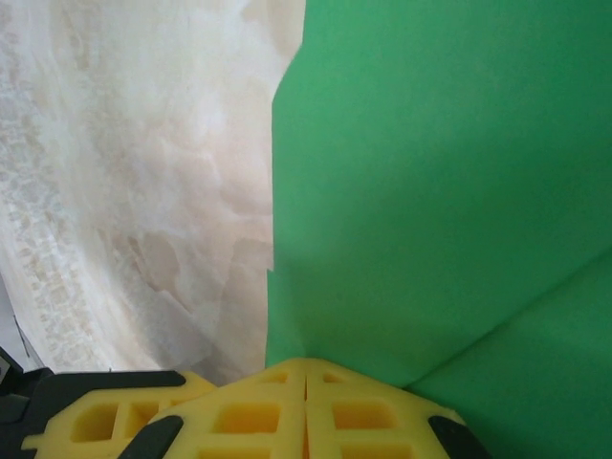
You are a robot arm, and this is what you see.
Of the paper seen at <430, 172> and the table seen at <143, 191>, which has the smaller depth?
Answer: The paper.
How far apart, point to point, are the table seen at <143, 191> and the paper seen at <430, 172>?
Answer: 102 millimetres.
The surface at <136, 29> — depth?
Answer: 102 millimetres.
Straight-line distance, the surface at <165, 271> to the surface at <131, 112>?
Answer: 54 millimetres.
distance from camera to the surface at <165, 271>?
Answer: 134 millimetres.
I want the one farther from the camera, the surface at <170, 174> or the surface at <295, 33>.
Answer: The surface at <170, 174>.
Which one is closer to the lens, the surface at <131, 112> or the surface at <18, 187>, in this image?
Answer: The surface at <131, 112>.
